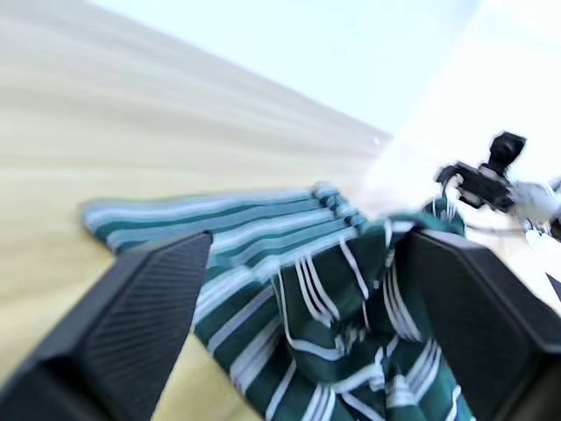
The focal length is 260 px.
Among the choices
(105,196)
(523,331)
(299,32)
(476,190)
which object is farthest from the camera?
(299,32)

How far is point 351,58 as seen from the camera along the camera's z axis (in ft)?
2.703

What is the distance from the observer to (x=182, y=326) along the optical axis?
0.077 meters

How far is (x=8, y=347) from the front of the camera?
109mm

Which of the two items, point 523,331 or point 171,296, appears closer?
point 523,331

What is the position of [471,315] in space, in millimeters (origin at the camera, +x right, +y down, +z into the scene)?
(43, 21, 61)

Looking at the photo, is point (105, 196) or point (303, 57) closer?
point (105, 196)

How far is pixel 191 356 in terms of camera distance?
14.2 cm

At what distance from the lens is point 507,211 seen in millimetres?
373

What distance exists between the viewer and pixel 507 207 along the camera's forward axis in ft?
1.210

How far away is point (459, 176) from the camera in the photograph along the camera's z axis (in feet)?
1.243

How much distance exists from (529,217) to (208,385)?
1.483 ft

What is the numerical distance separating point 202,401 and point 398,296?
0.348 feet

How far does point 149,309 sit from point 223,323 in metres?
0.103

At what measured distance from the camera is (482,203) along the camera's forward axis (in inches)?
14.91

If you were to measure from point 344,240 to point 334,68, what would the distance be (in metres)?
0.866

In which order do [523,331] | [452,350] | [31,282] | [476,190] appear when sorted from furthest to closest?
[476,190] → [31,282] → [452,350] → [523,331]

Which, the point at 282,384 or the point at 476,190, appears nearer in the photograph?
the point at 282,384

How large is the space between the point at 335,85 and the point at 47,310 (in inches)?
36.51

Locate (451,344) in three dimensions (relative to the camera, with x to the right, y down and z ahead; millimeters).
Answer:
(44, 31, 70)

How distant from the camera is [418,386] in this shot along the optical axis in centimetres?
16.8

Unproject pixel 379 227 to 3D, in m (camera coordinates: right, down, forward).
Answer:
(0.035, 0.001, 0.098)
